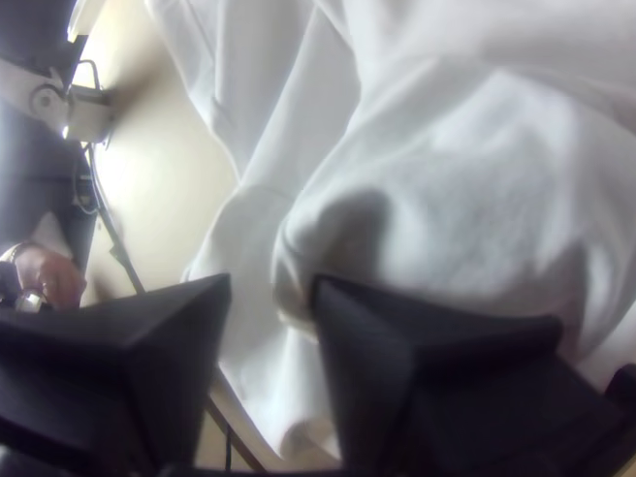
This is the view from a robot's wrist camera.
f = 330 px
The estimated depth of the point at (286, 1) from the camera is 7.6 inches.
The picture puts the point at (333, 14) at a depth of 6.3 inches.
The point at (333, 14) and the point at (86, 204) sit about 16.3 inches from each other.
